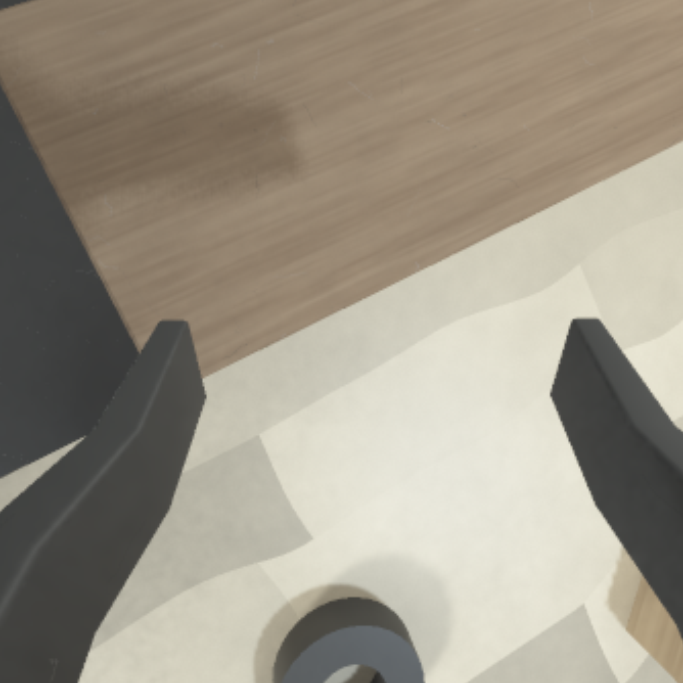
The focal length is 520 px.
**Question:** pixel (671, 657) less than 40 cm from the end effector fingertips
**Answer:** Yes

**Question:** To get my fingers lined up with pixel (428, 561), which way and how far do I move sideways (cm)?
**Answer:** Right by 2.7 cm

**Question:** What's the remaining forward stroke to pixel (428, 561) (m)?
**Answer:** About 0.044 m

